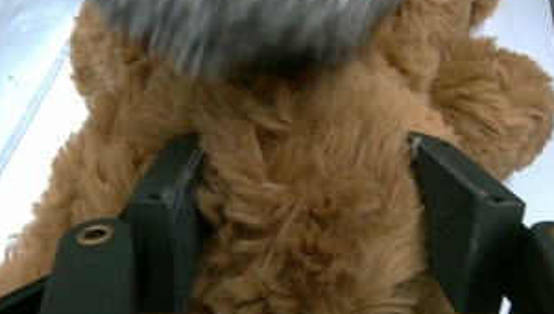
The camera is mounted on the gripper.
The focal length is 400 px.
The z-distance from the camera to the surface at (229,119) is 91 millimetres.
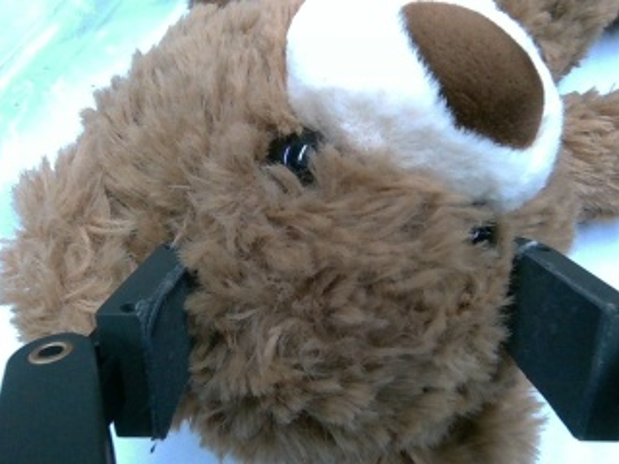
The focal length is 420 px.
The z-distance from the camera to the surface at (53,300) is 92 millimetres.
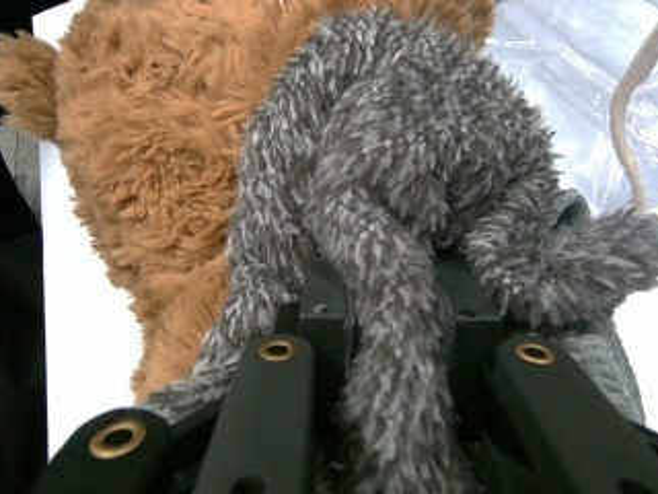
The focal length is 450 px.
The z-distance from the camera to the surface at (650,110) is 280 millimetres.
